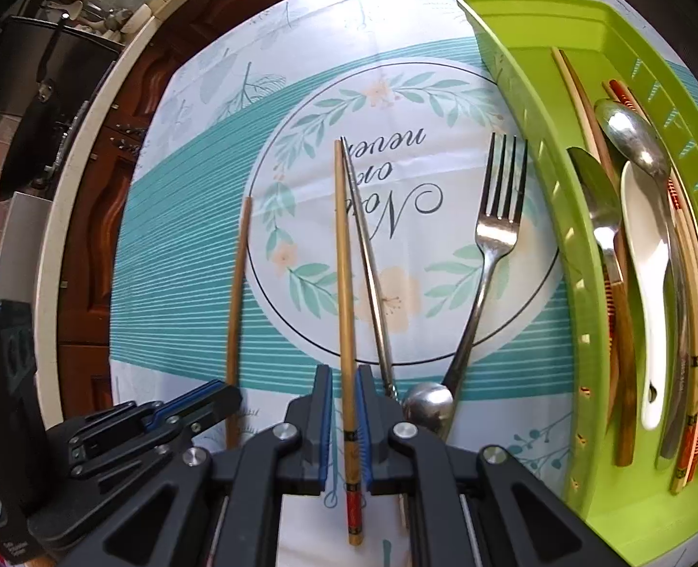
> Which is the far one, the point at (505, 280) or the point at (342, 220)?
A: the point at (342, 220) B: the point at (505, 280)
A
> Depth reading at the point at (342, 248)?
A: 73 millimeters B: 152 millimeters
B
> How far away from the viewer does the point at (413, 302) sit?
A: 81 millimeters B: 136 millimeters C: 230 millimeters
B
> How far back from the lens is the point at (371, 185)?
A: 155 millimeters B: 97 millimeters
A
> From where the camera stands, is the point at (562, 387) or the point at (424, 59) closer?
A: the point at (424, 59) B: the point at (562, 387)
B
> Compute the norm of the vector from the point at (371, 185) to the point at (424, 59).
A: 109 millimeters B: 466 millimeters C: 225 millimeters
A
